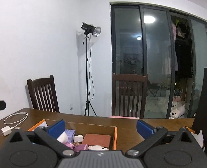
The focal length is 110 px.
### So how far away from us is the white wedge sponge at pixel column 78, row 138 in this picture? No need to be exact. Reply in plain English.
I'd say 36 centimetres.

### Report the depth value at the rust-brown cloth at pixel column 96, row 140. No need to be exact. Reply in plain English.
I'd say 35 centimetres.

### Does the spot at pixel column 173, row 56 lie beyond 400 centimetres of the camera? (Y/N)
N

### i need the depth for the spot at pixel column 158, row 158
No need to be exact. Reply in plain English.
4 centimetres from the camera.

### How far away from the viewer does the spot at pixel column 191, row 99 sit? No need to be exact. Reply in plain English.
That's 173 centimetres.

